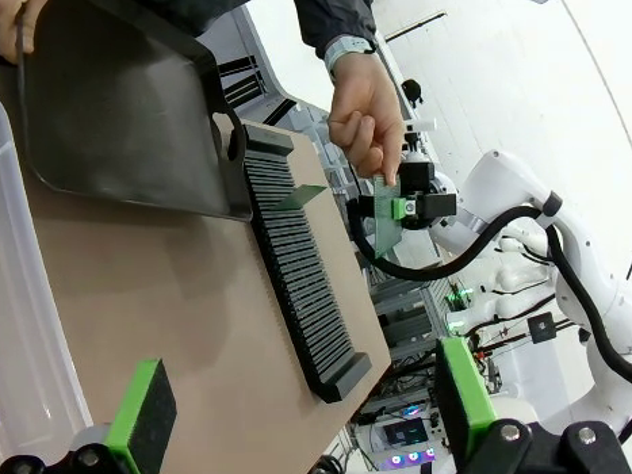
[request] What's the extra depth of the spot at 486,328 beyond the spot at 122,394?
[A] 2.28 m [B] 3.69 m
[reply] A
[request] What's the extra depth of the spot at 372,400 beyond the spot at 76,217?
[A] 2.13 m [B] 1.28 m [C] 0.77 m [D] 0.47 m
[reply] A
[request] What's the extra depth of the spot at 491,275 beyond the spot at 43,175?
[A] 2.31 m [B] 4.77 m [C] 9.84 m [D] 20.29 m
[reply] A
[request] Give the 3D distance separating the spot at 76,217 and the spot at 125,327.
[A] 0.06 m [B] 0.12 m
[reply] B
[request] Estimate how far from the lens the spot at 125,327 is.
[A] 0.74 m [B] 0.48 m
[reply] B
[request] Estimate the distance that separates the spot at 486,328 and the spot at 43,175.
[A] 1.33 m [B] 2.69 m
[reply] B
